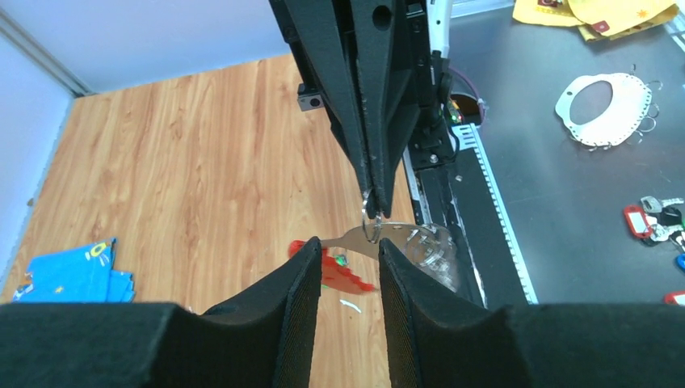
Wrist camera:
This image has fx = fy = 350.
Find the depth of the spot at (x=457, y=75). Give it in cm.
65.0 cm
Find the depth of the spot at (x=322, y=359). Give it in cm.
45.9 cm
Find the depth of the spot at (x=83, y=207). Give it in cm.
64.7 cm
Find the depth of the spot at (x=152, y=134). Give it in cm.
70.7 cm
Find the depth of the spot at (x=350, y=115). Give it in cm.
14.6 cm
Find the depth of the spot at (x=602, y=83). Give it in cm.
58.7 cm
